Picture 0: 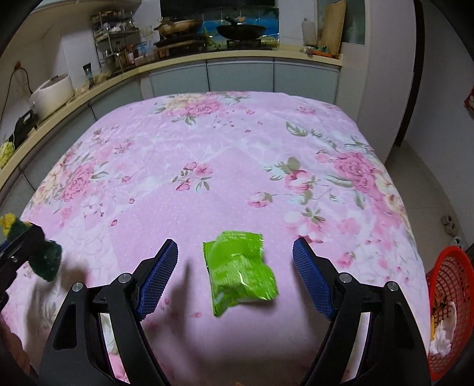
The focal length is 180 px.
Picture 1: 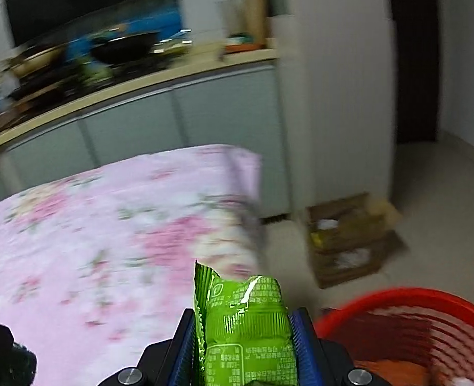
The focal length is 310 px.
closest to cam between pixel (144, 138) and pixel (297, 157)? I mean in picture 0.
Pixel (297, 157) is in front.
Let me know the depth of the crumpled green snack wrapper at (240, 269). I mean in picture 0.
Approximately 97 mm.
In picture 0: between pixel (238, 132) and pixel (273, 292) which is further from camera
My answer is pixel (238, 132).
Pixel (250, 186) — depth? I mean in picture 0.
It's about 185 mm away.
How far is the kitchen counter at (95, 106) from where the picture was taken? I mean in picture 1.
Depth: 1055 mm.
